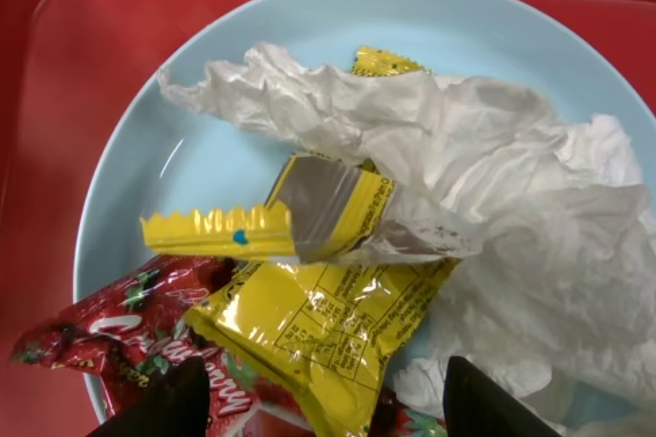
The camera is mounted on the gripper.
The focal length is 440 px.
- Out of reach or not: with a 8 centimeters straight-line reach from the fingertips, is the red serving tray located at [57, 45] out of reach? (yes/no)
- yes
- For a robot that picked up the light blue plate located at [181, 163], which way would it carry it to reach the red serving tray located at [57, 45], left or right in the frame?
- left
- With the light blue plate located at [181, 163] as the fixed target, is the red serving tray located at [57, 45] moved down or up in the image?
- down
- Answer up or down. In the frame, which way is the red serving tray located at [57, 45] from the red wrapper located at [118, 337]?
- up
